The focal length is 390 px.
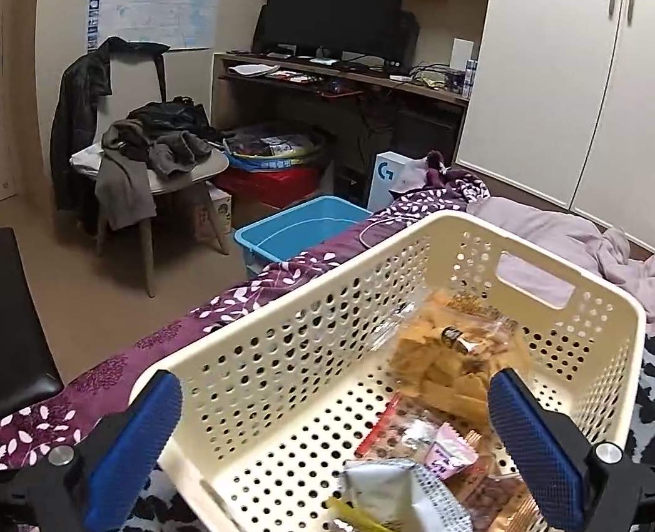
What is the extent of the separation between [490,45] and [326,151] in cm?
93.7

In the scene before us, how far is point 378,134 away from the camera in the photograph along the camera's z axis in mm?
1585

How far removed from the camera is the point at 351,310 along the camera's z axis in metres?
0.252

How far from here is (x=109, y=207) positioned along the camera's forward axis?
113.0 cm

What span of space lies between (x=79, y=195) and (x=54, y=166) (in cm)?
17.8

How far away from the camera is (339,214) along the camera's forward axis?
1467 mm

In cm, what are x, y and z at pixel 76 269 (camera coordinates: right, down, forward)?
(-108.4, 1.4, 140.5)

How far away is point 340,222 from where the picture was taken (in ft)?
4.802

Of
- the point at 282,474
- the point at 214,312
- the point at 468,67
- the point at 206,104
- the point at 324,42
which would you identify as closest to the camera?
the point at 282,474

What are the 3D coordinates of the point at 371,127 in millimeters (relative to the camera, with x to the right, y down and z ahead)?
(197, -616, 1637)

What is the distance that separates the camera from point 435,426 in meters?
0.229

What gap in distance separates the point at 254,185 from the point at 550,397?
4.895ft

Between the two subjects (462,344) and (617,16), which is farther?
(617,16)

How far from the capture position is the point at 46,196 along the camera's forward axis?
1.542m

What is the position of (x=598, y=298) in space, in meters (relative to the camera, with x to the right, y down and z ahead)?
(0.210, 0.025, 0.245)

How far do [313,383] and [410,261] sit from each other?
0.394ft

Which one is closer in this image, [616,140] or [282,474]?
[282,474]

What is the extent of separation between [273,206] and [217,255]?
32.1cm

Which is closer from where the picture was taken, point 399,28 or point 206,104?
point 399,28

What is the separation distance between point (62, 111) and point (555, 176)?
1829mm

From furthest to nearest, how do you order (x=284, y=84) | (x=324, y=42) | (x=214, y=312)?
(x=324, y=42), (x=284, y=84), (x=214, y=312)

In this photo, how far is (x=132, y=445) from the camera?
0.077m

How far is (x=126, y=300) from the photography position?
1.306 m
